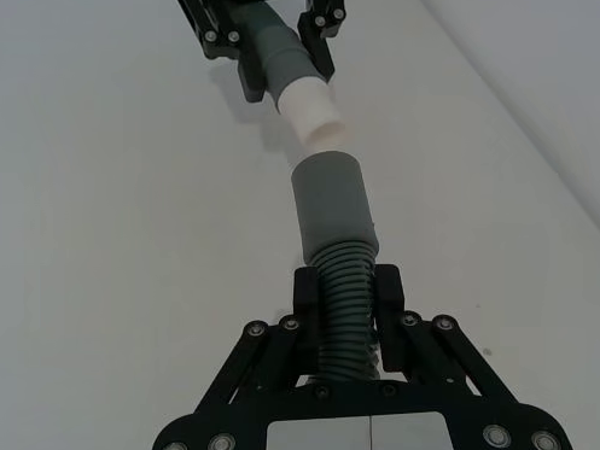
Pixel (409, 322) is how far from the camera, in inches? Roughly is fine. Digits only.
6
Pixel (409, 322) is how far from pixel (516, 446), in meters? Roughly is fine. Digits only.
0.05
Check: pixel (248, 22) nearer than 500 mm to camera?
yes
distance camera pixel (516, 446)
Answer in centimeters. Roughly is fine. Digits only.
10
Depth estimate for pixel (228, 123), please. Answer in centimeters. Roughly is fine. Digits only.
38
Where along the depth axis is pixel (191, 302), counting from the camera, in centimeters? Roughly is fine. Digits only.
30
